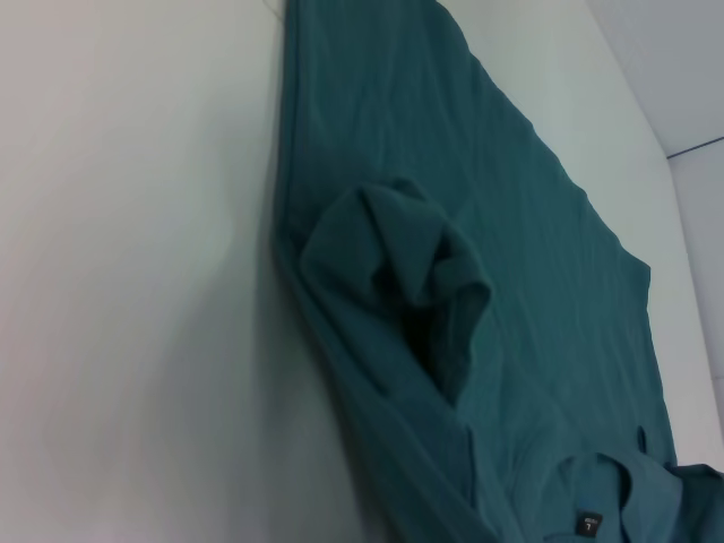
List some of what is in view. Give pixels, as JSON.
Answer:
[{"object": "shirt", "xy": [397, 272]}]

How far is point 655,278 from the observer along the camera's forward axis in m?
0.773

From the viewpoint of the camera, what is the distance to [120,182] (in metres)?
0.204

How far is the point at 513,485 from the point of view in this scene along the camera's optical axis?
0.347m

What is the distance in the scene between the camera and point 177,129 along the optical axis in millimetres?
229

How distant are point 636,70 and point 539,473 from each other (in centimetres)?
76.8

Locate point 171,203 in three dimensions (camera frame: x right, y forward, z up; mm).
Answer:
(-58, 218, 23)

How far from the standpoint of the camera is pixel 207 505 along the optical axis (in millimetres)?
198

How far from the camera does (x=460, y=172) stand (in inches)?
16.14

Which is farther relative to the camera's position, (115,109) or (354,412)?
(354,412)

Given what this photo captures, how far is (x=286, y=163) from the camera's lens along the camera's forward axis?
0.883ft

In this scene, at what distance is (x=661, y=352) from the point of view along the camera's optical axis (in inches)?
27.43

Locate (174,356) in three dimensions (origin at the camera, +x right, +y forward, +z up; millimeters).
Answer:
(-53, 203, -24)

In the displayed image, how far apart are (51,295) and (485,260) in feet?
0.899

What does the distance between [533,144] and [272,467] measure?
15.54 inches

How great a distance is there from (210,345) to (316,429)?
0.053m

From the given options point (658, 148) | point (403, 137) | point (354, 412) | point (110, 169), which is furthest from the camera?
point (658, 148)

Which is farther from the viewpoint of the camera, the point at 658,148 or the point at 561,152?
the point at 658,148
